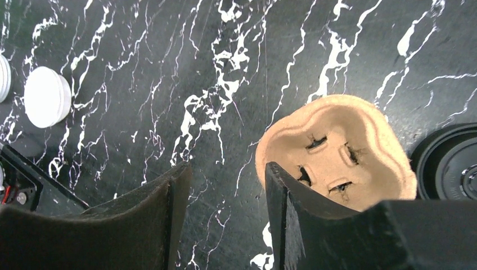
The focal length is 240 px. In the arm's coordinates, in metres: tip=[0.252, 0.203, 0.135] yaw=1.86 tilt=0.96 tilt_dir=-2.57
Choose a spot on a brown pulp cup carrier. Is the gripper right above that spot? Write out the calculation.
Brown pulp cup carrier: pixel (332, 143)
Where the gripper would land: (273, 157)
Offset right in the image ≈ 0.060 m
Offset up in the image ≈ 0.013 m
Image right, in the arm's axes = (cos(yaw), sin(yaw)) = (cos(1.86), sin(1.86)) = (-0.285, 0.958)
Image up, in the arm's axes = (-sin(yaw), cos(yaw)) = (-0.958, -0.285)
Move = offset right · image right + offset up · image up = 0.060 · (-0.285, 0.958) + 0.013 · (-0.958, -0.285) = (-0.030, 0.054) m
New position = tip + move = (0.252, 0.203) + (-0.030, 0.054) = (0.222, 0.257) m
Length of the move = √((-0.030)² + 0.054²) = 0.062 m
Lined up (within 0.02 m)? 0.062 ≥ 0.02, so no
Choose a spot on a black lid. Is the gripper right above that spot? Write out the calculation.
Black lid: pixel (444, 154)
Where the gripper would land: (273, 157)
Offset right in the image ≈ 0.141 m
Offset up in the image ≈ 0.004 m
Image right, in the arm's axes = (cos(yaw), sin(yaw)) = (cos(1.86), sin(1.86)) = (-0.285, 0.958)
Image up, in the arm's axes = (-sin(yaw), cos(yaw)) = (-0.958, -0.285)
Move = offset right · image right + offset up · image up = 0.141 · (-0.285, 0.958) + 0.004 · (-0.958, -0.285) = (-0.044, 0.134) m
New position = tip + move = (0.252, 0.203) + (-0.044, 0.134) = (0.208, 0.337) m
Length of the move = √((-0.044)² + 0.134²) = 0.141 m
Lined up (within 0.02 m)? 0.141 ≥ 0.02, so no
